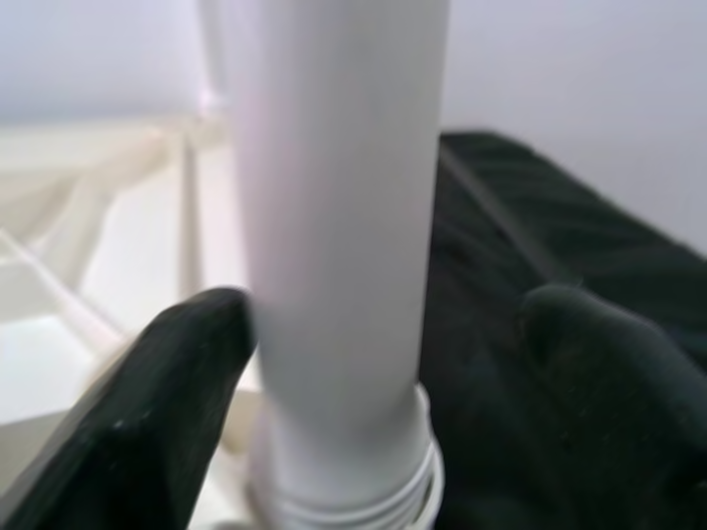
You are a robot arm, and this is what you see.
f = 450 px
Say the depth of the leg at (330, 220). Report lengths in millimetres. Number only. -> 76
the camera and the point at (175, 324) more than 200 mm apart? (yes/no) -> No.
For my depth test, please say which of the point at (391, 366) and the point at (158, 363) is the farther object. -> point at (391, 366)
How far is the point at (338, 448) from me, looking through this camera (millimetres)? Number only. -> 93
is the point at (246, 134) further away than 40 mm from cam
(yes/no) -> Yes.
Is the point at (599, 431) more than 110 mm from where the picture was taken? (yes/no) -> No.
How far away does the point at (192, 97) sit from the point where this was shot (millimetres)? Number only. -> 567
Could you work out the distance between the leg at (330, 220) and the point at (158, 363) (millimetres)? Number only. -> 35
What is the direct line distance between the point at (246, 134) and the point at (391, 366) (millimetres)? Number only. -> 53
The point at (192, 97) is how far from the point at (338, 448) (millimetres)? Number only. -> 570
